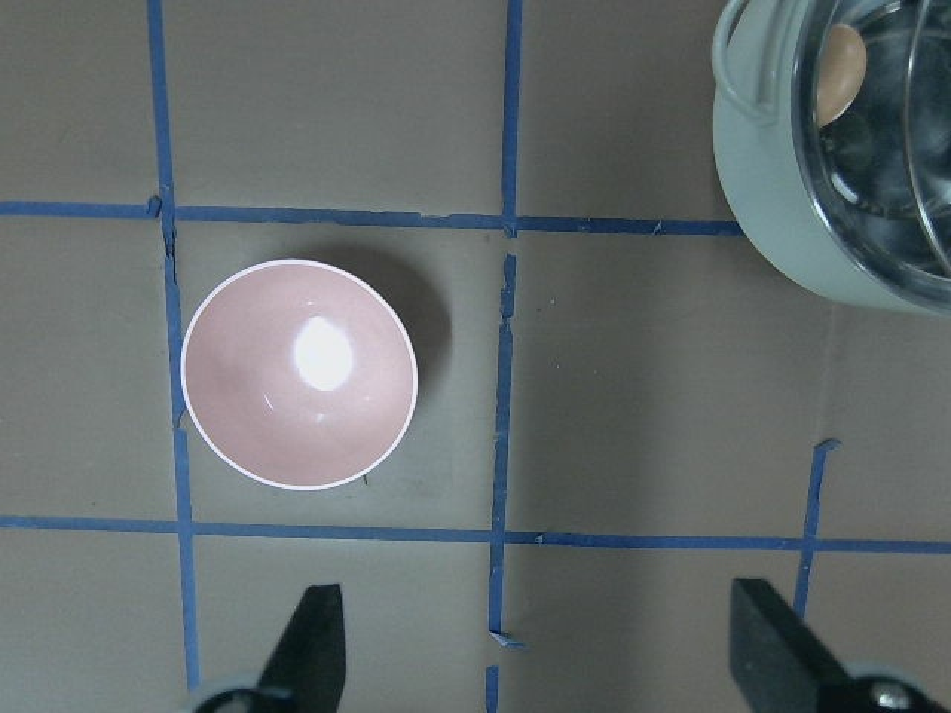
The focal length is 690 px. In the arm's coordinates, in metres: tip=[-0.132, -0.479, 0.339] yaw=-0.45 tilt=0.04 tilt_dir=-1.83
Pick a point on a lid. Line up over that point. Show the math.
Lid: pixel (877, 167)
Spot straight below the gripper: (496, 367)
Gap right in the picture ≈ 0.239 m
Gap up in the picture ≈ 0.130 m
Picture right, in the arm's axes = (cos(yaw), sin(yaw)) = (cos(-0.45), sin(-0.45)) = (0.900, -0.435)
Picture up, in the arm's axes = (-sin(yaw), cos(yaw)) = (0.435, 0.900)
Move = gap right · picture right + gap up · picture up = 0.239 · (0.900, -0.435) + 0.130 · (0.435, 0.900) = (0.272, 0.013) m
Goal = tip + move = (-0.132, -0.479) + (0.272, 0.013) = (0.140, -0.466) m
Length of the move = √(0.272² + 0.013²) = 0.272 m
Already lined up (within 0.02 m)? 0.272 ≥ 0.02, so no
